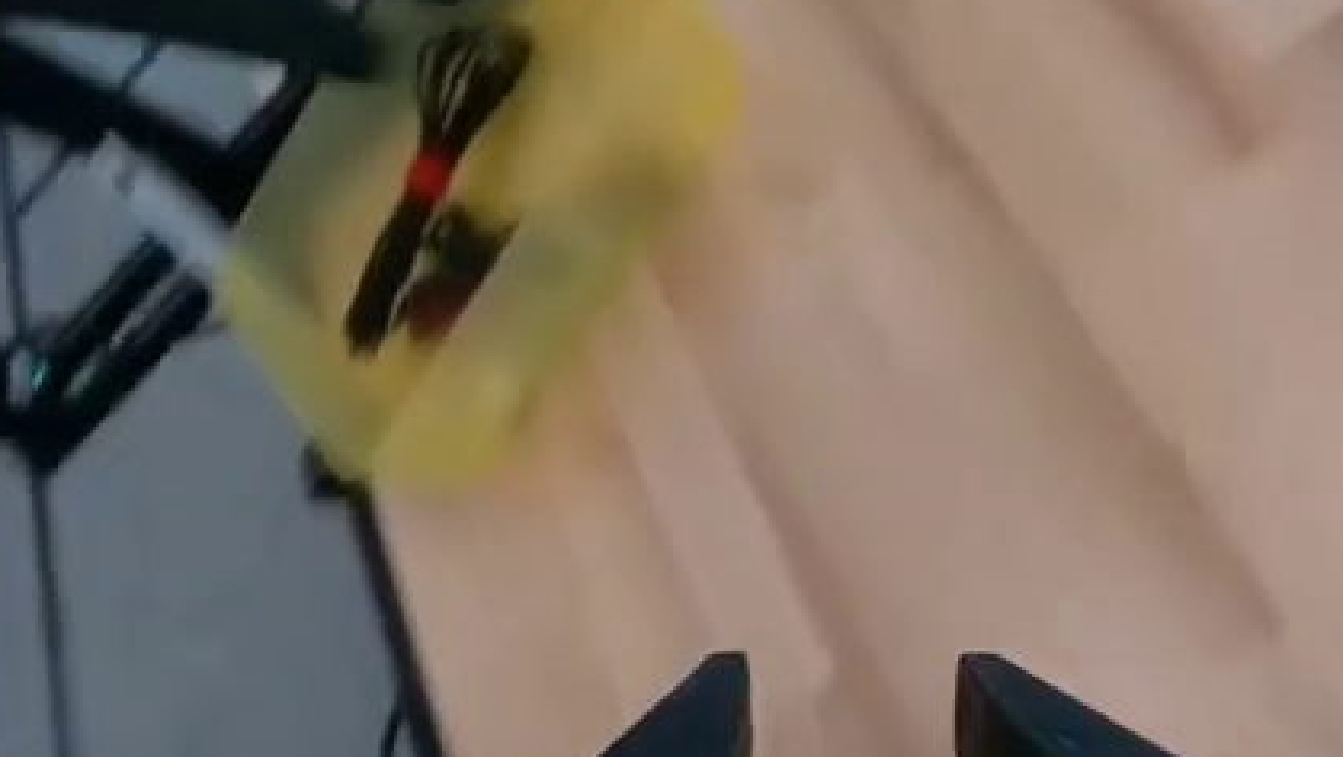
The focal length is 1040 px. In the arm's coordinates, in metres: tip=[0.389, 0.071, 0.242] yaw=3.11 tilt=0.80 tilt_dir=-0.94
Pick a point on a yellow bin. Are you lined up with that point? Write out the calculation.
Yellow bin: pixel (588, 158)
Spot straight below the gripper: (1239, 745)
Gap right in the picture ≈ -0.214 m
Gap up in the picture ≈ 0.236 m
Picture right, in the arm's axes = (cos(yaw), sin(yaw)) = (cos(3.11), sin(3.11)) = (-1.000, 0.032)
Picture up, in the arm's axes = (-sin(yaw), cos(yaw)) = (-0.032, -1.000)
Move = gap right · picture right + gap up · picture up = -0.214 · (-1.000, 0.032) + 0.236 · (-0.032, -1.000) = (0.206, -0.243) m
New position = tip + move = (0.389, 0.071) + (0.206, -0.243) = (0.595, -0.172) m
Length of the move = √(0.206² + (-0.243)²) = 0.319 m
Lined up (within 0.02 m)? 0.319 ≥ 0.02, so no
